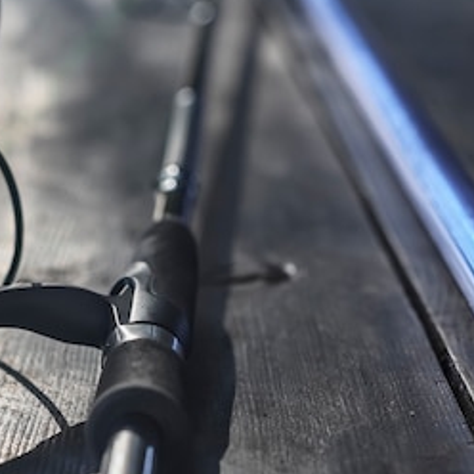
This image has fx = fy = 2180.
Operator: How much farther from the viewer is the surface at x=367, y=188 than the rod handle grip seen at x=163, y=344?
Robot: 24.3 cm
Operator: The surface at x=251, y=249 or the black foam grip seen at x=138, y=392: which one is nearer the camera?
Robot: The black foam grip seen at x=138, y=392
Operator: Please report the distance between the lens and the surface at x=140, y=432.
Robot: 58.4 cm
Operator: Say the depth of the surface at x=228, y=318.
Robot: 72.1 cm
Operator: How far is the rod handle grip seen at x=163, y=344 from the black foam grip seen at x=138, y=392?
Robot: 3.5 cm
